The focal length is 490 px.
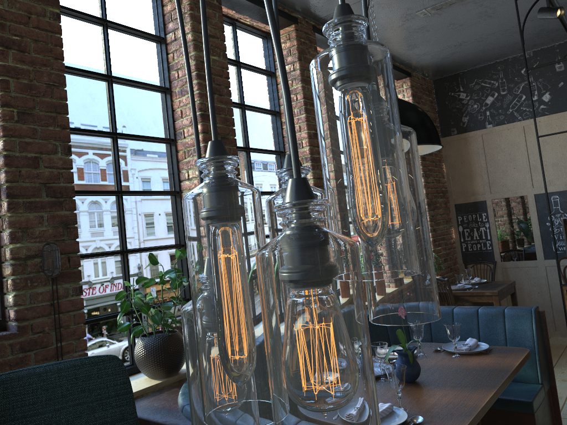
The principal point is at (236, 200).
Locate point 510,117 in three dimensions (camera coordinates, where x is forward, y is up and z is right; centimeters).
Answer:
(587, 99, 329)

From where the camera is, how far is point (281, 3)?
3876 millimetres

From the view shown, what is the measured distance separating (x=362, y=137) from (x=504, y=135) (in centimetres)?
634

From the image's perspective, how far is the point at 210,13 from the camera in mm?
3209

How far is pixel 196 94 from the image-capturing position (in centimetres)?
304

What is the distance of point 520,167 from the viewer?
5796 mm

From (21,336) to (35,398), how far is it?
0.31 m

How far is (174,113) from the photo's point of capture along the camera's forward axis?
10.4 feet

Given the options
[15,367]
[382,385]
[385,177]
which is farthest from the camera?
[382,385]

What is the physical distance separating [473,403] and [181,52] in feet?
8.24

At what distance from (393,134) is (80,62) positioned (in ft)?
8.63

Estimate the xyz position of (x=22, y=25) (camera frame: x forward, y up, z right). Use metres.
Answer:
(2.22, 0.79, -0.97)

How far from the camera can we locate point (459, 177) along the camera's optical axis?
20.5ft

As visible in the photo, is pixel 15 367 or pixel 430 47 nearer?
pixel 15 367

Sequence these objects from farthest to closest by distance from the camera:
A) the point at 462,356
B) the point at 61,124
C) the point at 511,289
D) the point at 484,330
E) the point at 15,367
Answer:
the point at 511,289, the point at 484,330, the point at 462,356, the point at 61,124, the point at 15,367

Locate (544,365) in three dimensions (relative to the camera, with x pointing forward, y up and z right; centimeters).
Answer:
(322, -109, 203)

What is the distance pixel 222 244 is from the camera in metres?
0.44

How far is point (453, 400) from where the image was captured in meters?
2.22

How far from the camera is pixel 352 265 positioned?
0.35 metres

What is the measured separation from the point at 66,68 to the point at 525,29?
184 inches

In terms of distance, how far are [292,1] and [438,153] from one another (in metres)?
3.38

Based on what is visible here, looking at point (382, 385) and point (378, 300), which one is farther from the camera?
point (382, 385)

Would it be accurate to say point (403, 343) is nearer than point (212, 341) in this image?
No
